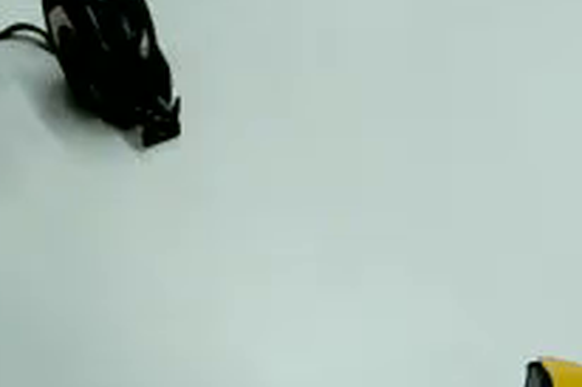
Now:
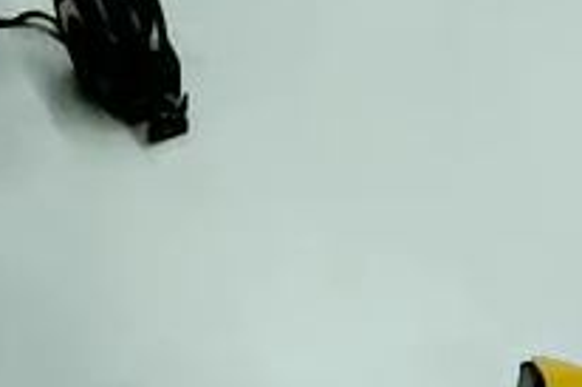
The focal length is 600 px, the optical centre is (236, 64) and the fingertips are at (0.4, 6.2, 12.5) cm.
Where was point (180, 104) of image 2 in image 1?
[172, 107]
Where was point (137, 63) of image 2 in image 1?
[127, 70]
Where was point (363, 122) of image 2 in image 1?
[350, 120]
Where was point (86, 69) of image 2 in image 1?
[77, 77]
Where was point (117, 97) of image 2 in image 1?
[109, 103]
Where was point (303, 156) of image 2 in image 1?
[294, 154]
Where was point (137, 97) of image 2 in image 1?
[128, 103]
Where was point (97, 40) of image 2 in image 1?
[89, 49]
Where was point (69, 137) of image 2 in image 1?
[62, 144]
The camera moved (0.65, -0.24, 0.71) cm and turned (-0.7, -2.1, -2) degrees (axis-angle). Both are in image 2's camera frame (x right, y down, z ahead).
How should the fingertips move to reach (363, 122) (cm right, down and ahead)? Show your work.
Match in image 1: (350, 120)
Lens distortion: small
Without the rotation = (350, 120) rotated by (0.7, 2.1, 2) degrees = (371, 117)
Disparity in x = 371 − 363 = 8 px, too small to triangulate
Depth by eye ≈ 32.3 cm
Right of the camera ≈ 7.0 cm
Down from the camera ≈ 3.2 cm
From the fingertips = (right, down, depth) − fingertips = (7.0, 3.2, 32.3) − (0.4, 6.2, 12.5) = (6.6, -3.0, 19.8) cm
Would the fingertips close on that exact spot? no
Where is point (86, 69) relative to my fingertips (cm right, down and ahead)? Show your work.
Match in image 1: (77, 77)
Lens distortion: small
Without the rotation = (77, 77) rotated by (0.7, 2.1, 2) degrees = (100, 64)
Disparity in x = 100 − 86 = 14 px
Pixels from centre = 100 − 236 = -136 px
Depth = (focal length × move right − pixels from centre × move ahead) ÷ disparity = (600 × 0.65 − (-136) × 0.71) ÷ 14 = (390 − (-96.56)) ÷ 14 = 486.56 ÷ 14 = 34.8 cm
Right of the camera ≈ -8.9 cm
Down from the camera ≈ 0.3 cm
From the fingertips = (right, down, depth) − fingertips = (-8.9, 0.3, 34.8) − (0.4, 6.2, 12.5) = (-9.3, -5.9, 22.3) cm
Would the fingertips close on that exact spot? no
